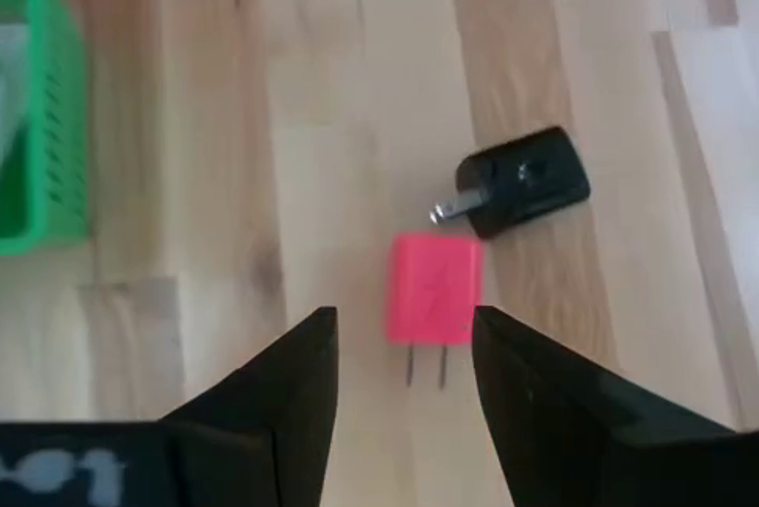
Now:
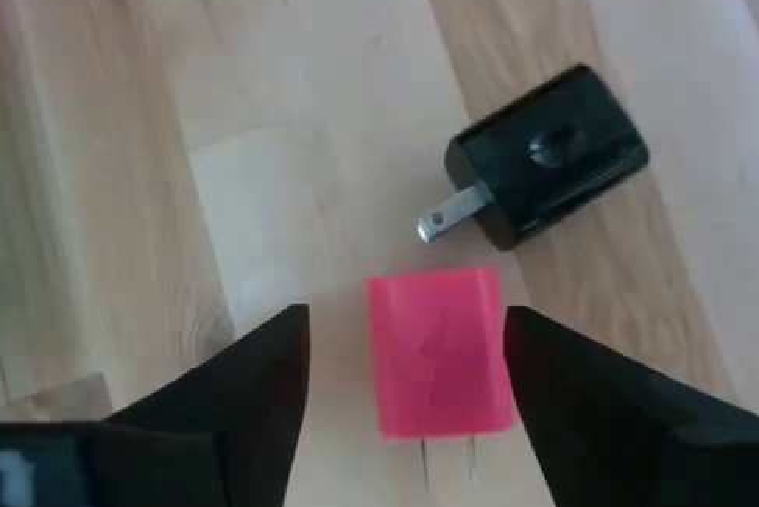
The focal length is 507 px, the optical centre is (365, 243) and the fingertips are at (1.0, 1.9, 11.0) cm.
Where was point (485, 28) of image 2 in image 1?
[497, 87]
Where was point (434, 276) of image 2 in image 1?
[442, 241]
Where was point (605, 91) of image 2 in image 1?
[570, 146]
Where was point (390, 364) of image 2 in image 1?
[404, 290]
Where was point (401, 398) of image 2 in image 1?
[405, 315]
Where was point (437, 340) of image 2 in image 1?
[437, 280]
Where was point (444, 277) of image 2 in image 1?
[449, 243]
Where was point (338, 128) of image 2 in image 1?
[385, 132]
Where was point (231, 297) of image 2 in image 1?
[284, 235]
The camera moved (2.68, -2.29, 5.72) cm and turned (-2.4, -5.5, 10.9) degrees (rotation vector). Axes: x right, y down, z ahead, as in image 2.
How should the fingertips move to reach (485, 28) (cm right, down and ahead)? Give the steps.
Same point in image 1: (497, 87)
Lens distortion: small
With the camera's turn undone = (497, 87) rotated by (2.4, 5.5, -10.9) degrees = (517, 31)
Parallax in x = 517 − 485 = 32 px
Pixels from centre = 517 − 365 = 152 px
Depth = (focal length × move right − pixels from centre × move ahead) / parallax = (507 × 2.68 − 152 × 5.72) / 32 = (1358.76 − 869.44) / 32 = 489.32 / 32 = 15.3 cm
Right of the camera = (x − centre x) × depth / focal length = (485 − 365) × 15.3 / 507 = 3.6 cm
Down from the camera = (y − centre y) × depth / focal length = (28 − 243) × 15.3 / 507 = -6.5 cm
From the fingertips = (right, down, depth) − fingertips = (3.6, -6.5, 15.3) − (1.0, 1.9, 11.0) = (2.6, -8.4, 4.3) cm
Is that point where the fingertips would close? no
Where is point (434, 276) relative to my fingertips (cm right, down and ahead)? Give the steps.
Same point in image 1: (442, 241)
Lens distortion: small
With the camera's turn undone = (442, 241) rotated by (2.4, 5.5, -10.9) degrees = (489, 200)
Parallax in y = 200 − 276 = -76 px
Pixels from centre = 200 − 243 = -43 px
Depth = (focal length × move down − pixels from centre × move ahead) / parallax = (507 × (-2.29) − (-43) × 5.72) / (-76) = (-1161.03 − (-245.96)) / (-76) = -915.07 / (-76) = 12.0 cm
Right of the camera = (x − centre x) × depth / focal length = (434 − 365) × 12.0 / 507 = 1.6 cm
Down from the camera = (y − centre y) × depth / focal length = (276 − 243) × 12.0 / 507 = 0.8 cm
From the fingertips = (right, down, depth) − fingertips = (1.6, 0.8, 12.0) − (1.0, 1.9, 11.0) = (0.6, -1.1, 1.0) cm
Is that point where the fingertips would close? maybe
